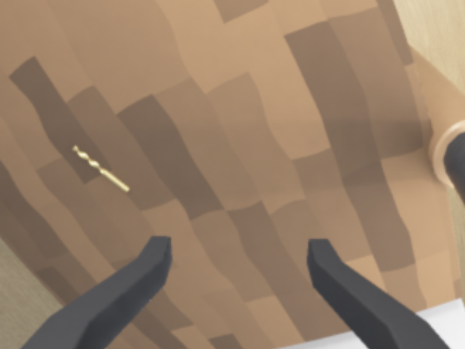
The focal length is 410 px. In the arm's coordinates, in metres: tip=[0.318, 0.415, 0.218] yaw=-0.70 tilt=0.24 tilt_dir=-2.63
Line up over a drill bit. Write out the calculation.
Drill bit: at (102, 170)
Where the gripper would land: (267, 51)
Error right in the image ≈ -0.190 m
Error up in the image ≈ -0.144 m
Image right, in the arm's axes = (cos(yaw), sin(yaw)) = (cos(-0.70), sin(-0.70)) = (0.765, -0.644)
Image up, in the arm's axes = (-sin(yaw), cos(yaw)) = (0.644, 0.765)
Move = error right * image right + error up * image up = -0.190 * (0.765, -0.644) + (-0.144) * (0.644, 0.765) = (-0.238, 0.012) m
New position = tip + move = (0.318, 0.415) + (-0.238, 0.012) = (0.080, 0.427) m
Length of the move = sqrt((-0.238)^2 + 0.012^2) = 0.238 m
Already lined up (within 0.02 m)? 0.238 >= 0.02, so no
